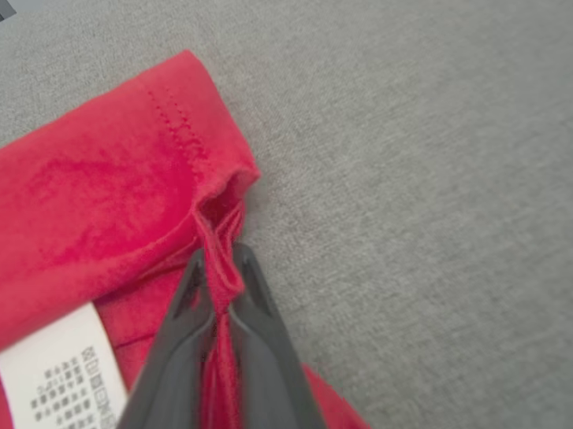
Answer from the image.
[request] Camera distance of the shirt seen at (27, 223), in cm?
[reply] Roughly 8.8 cm.
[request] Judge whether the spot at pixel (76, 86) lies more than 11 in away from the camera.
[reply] no
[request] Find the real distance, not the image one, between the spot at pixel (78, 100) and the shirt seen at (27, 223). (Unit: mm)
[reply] Somewhere around 63 mm.
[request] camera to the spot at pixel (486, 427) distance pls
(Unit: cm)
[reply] I'd estimate 7.5 cm.
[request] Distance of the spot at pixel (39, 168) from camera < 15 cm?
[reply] yes
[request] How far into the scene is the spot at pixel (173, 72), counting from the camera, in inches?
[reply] 4.1 in.
